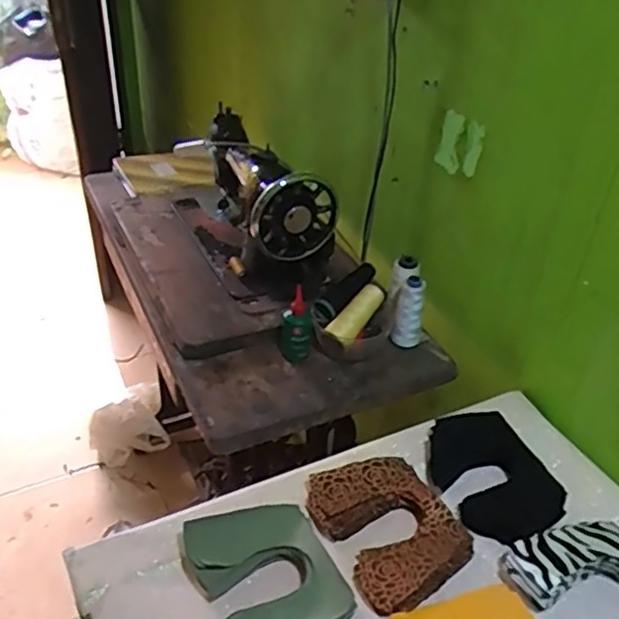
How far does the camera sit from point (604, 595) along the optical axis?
2.202 feet

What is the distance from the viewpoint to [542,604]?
2.066 feet

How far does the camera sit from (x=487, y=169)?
90.8cm

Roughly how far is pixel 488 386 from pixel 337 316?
0.26 metres

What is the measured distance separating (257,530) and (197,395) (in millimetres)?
280

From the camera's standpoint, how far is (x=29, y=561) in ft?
4.93

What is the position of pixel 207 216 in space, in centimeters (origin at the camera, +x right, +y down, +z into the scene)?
(-20.4, -18.6, 128.2)

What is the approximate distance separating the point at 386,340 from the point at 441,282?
0.470 feet

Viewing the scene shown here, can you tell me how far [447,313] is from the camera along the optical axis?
104.9 cm

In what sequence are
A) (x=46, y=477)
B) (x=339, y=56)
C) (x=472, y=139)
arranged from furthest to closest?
(x=46, y=477), (x=339, y=56), (x=472, y=139)

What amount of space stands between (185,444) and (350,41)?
1097mm

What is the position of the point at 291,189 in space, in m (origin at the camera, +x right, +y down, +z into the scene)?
(-0.027, -0.176, 0.941)

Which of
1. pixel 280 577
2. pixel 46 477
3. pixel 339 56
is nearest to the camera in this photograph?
pixel 280 577

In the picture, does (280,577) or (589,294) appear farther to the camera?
(589,294)

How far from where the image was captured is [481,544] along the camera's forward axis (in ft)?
2.33

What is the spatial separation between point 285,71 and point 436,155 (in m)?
0.56

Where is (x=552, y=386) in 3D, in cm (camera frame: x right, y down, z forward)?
(33.4, 10.7, 88.1)

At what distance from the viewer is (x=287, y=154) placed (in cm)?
143.5

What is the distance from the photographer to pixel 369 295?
975 millimetres

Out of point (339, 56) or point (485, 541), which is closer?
point (485, 541)

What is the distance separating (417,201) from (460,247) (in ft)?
0.39

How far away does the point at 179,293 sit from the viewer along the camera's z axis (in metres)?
1.05

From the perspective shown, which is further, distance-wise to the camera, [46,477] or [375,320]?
[46,477]
